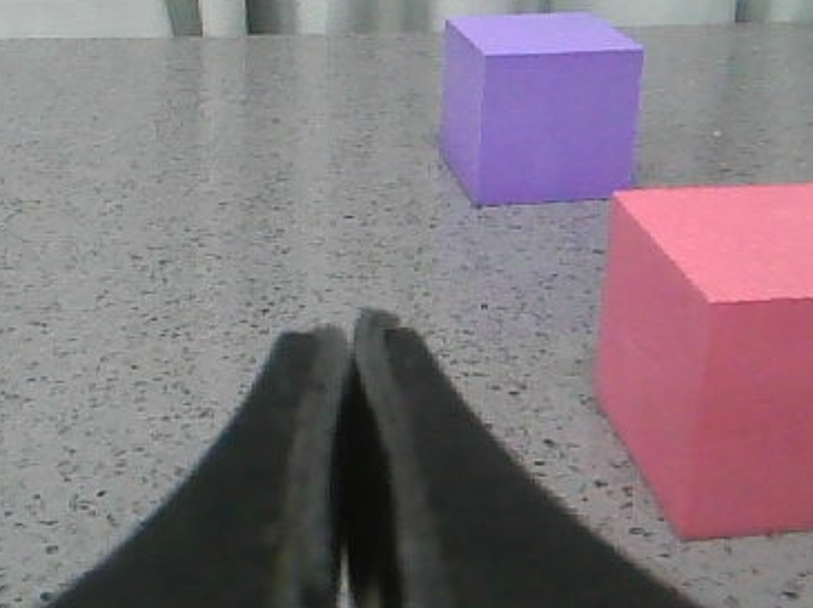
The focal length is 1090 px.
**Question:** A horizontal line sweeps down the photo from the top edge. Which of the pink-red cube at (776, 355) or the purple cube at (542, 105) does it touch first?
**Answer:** The purple cube

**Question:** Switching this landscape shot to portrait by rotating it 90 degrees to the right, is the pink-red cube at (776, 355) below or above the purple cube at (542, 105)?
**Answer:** Below

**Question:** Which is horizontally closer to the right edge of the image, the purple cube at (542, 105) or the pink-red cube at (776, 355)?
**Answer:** The pink-red cube

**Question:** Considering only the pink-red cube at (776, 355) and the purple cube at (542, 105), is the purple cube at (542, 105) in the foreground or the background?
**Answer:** The background

